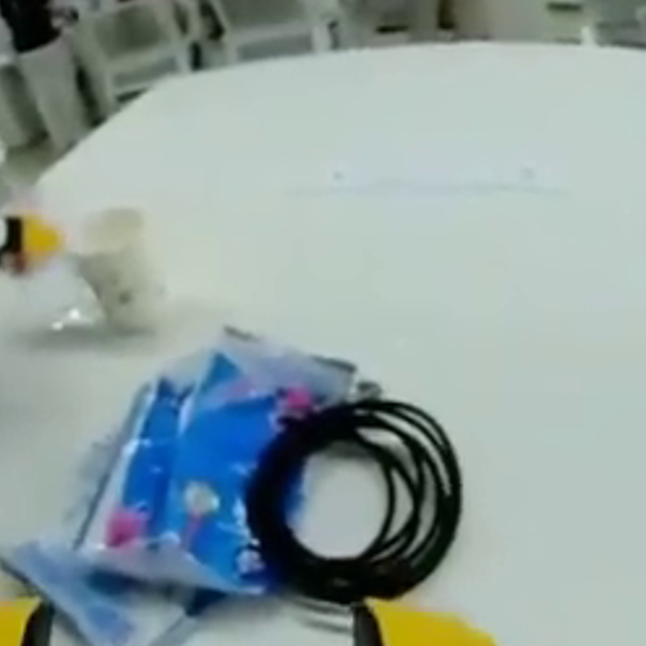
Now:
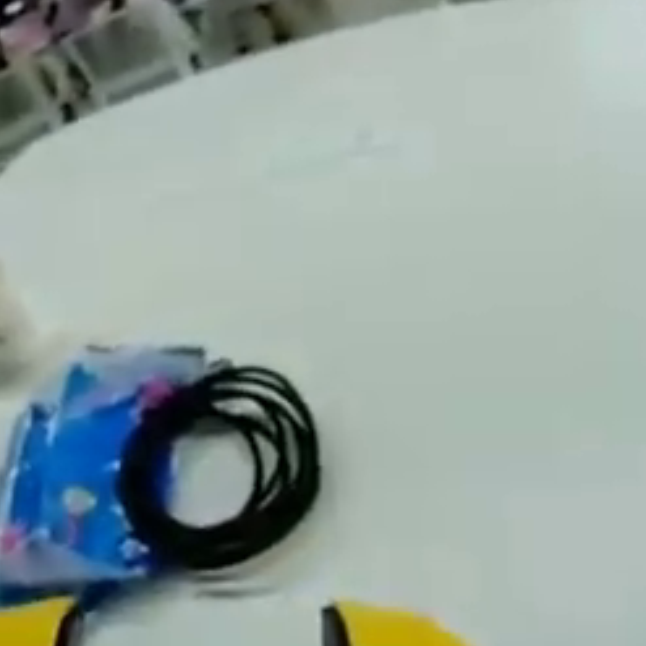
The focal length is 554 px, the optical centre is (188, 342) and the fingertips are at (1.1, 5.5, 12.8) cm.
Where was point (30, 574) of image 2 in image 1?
[139, 568]
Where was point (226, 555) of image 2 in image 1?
[342, 591]
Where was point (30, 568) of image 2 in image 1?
[141, 563]
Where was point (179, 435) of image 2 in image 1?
[314, 451]
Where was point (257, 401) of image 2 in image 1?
[403, 438]
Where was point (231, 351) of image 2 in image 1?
[375, 372]
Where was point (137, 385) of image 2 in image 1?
[278, 388]
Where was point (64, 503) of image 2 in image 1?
[186, 499]
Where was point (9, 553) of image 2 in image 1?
[124, 543]
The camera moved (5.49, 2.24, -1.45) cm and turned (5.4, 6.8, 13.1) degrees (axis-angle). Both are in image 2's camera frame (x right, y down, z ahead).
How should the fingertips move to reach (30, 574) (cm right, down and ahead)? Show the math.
In image 1: (139, 568)
Lens distortion: too large to triangulate
Estimated depth ≈ 24.7 cm
Right of the camera ≈ -7.8 cm
Down from the camera ≈ 11.4 cm
From the fingertips = (right, down, depth) - fingertips = (-7.8, 11.4, 24.7) - (1.1, 5.5, 12.8) = (-8.9, 5.9, 11.9) cm
Between the fingers? no
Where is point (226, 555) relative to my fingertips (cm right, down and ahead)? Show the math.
In image 1: (342, 591)
Lens distortion: too large to triangulate
Estimated depth ≈ 23.9 cm
Right of the camera ≈ 1.7 cm
Down from the camera ≈ 9.8 cm
From the fingertips = (right, down, depth) - fingertips = (1.7, 9.8, 23.9) - (1.1, 5.5, 12.8) = (0.6, 4.3, 11.1) cm
Between the fingers? no
